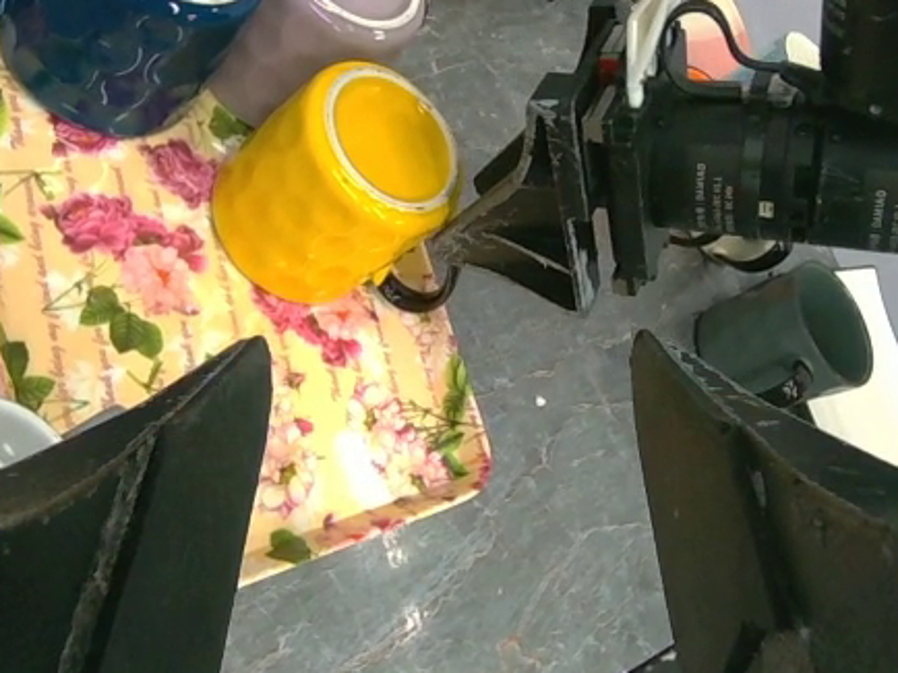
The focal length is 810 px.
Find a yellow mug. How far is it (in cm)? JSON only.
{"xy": [346, 179], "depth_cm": 32.1}
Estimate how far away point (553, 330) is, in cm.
49.7
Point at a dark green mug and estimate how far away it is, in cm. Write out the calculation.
Position in the image: (791, 340)
Endpoints: (757, 287), (809, 397)
Apparent size = sqrt((809 - 757)**2 + (397 - 287)**2) = 122 px
Real size ~ 8.3 cm
Distance from the camera = focal length * real size / apparent size = 810 * 8.3 / 122 = 55.1 cm
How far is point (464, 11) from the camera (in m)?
0.567
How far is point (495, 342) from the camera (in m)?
0.462
